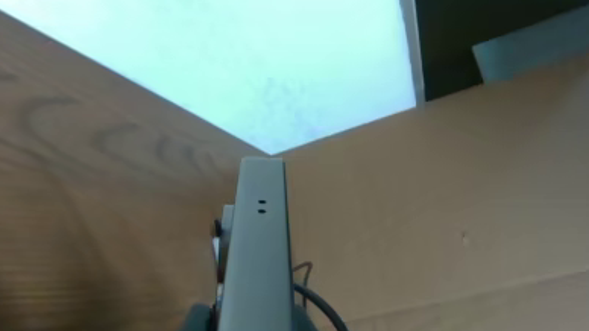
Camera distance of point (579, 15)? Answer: around 40.3 inches
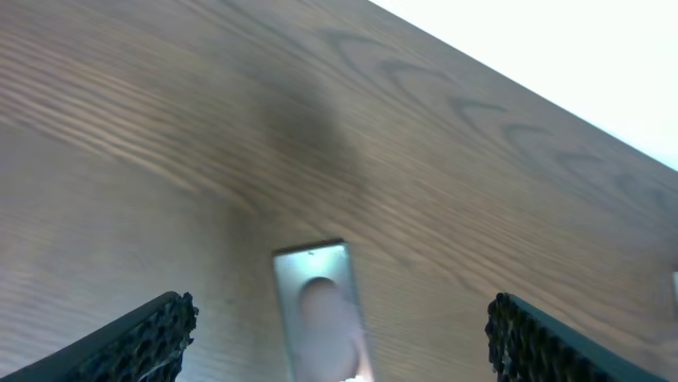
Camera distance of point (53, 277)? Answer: around 10.7 inches
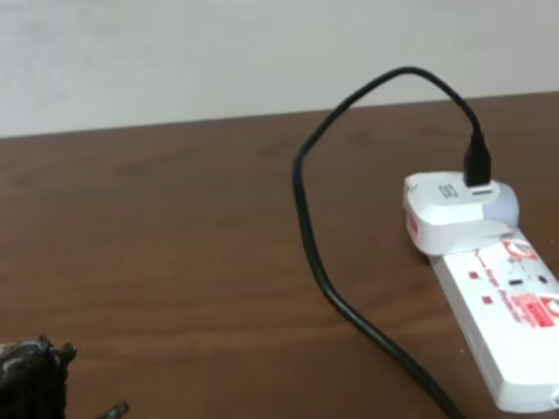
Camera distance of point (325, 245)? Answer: around 16.1 inches
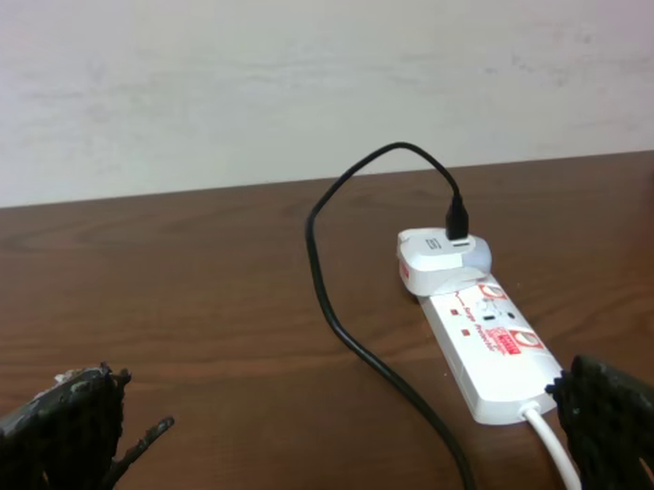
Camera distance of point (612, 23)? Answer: around 21.9 inches
